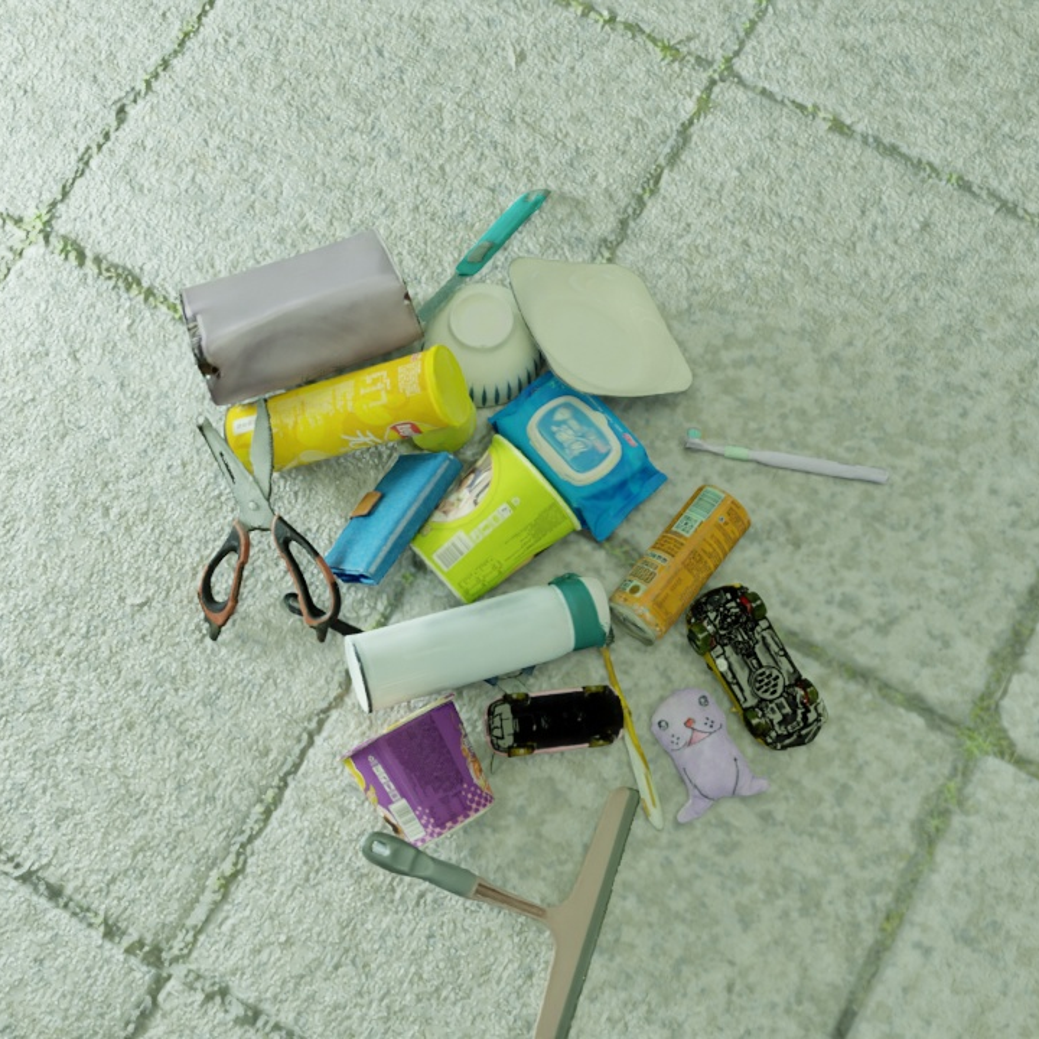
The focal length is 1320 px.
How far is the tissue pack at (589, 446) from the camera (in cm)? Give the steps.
Edge pixels: (524, 388), (635, 508)
Real span across the line of sight ≈ 14.8 cm
Span in the image = √((635 − 524)² + (508 − 388)²) = 163 px
Distance = focal length × real span / span in the image = 1320 × 14.8 / 163 = 119.9 cm
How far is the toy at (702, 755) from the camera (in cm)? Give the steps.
Edge pixels: (677, 690), (721, 799)
Real span across the line of sight ≈ 10.0 cm
Span in the image = √((721 − 677)² + (799 − 690)²) = 118 px
Distance = focal length × real span / span in the image = 1320 × 10.0 / 118 = 111.9 cm
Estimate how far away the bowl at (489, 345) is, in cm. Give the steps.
Edge pixels: (450, 298), (527, 385)
Real span across the line of sight ≈ 10.8 cm
Span in the image = √((527 − 450)² + (385 − 298)²) = 116 px
Distance = focal length × real span / span in the image = 1320 × 10.8 / 116 = 122.9 cm
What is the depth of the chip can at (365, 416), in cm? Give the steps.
Edge pixels: (237, 457), (468, 390)
Real span across the line of sight ≈ 21.1 cm
Span in the image = √((468 − 237)² + (457 − 390)²) = 241 px
Distance = focal length × real span / span in the image = 1320 × 21.1 / 241 = 115.6 cm
